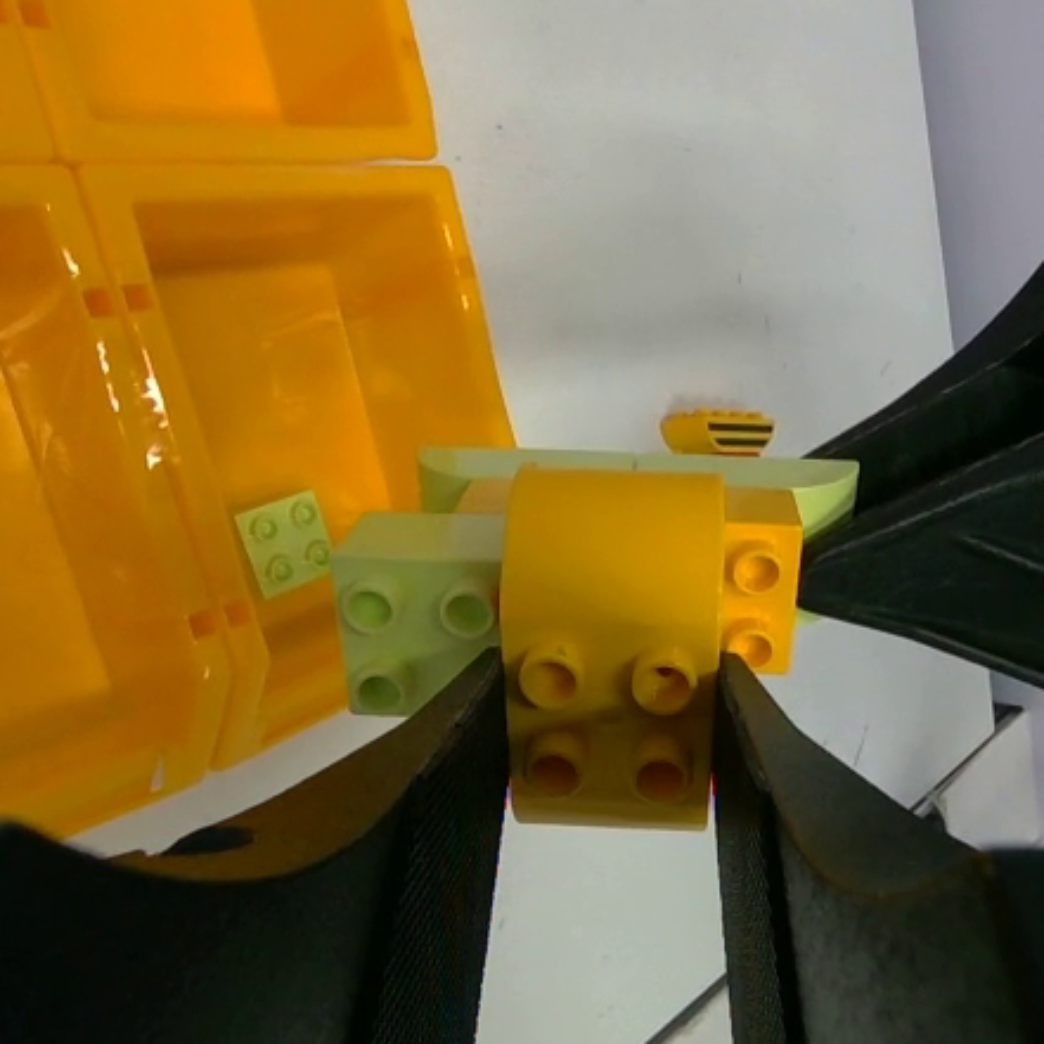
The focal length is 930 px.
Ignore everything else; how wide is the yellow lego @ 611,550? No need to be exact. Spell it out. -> Three centimetres
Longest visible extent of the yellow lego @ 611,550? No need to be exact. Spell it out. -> Five centimetres
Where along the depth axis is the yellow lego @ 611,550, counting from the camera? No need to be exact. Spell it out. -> Thirteen centimetres
